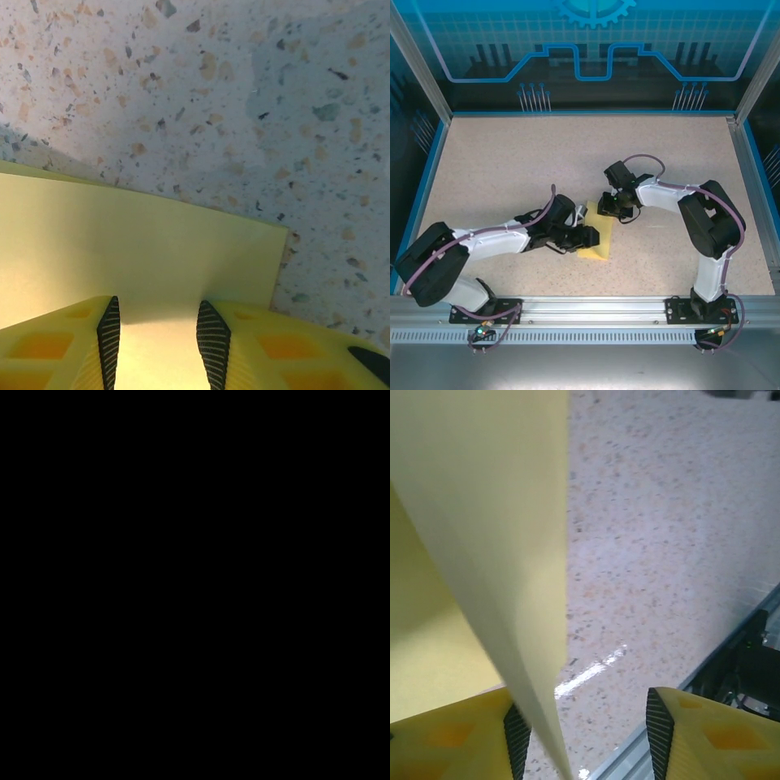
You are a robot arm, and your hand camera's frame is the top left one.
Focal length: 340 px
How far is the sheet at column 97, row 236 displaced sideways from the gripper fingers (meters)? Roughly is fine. 0.02 meters left or so.
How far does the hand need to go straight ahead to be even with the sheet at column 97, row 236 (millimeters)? Around 13 millimeters forward.
